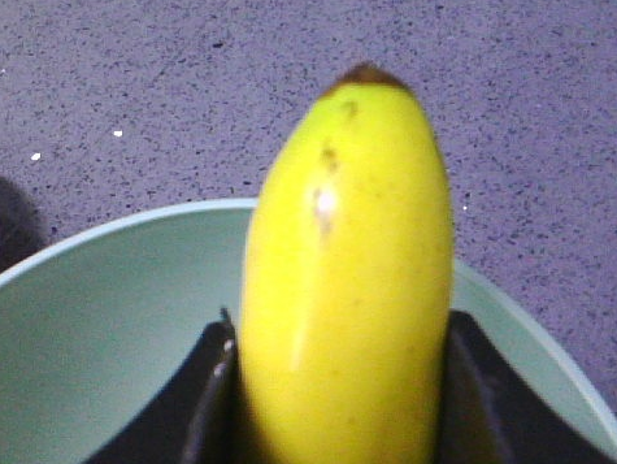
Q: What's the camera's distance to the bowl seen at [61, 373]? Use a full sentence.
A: The range from the camera to the bowl seen at [61, 373] is 19.4 centimetres.
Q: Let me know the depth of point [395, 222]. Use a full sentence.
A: From the viewpoint of this photo, point [395, 222] is 9.3 centimetres away.
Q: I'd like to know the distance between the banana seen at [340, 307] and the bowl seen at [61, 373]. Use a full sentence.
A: Measured point to point, the banana seen at [340, 307] and the bowl seen at [61, 373] are 13.3 centimetres apart.
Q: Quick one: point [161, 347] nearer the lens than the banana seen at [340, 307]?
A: Nope.
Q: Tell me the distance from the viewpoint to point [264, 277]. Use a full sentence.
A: The depth of point [264, 277] is 9.7 centimetres.
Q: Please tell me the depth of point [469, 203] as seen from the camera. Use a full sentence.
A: Point [469, 203] is at a depth of 29.8 centimetres.
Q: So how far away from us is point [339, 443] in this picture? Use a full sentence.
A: The range from the camera to point [339, 443] is 8.9 centimetres.
